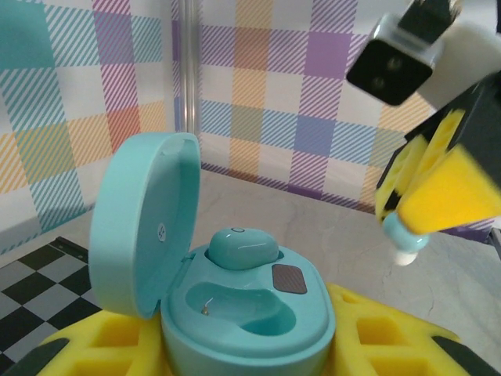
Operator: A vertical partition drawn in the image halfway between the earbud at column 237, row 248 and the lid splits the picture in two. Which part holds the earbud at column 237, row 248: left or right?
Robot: Right.
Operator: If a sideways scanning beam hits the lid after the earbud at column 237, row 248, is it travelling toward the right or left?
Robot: Left.
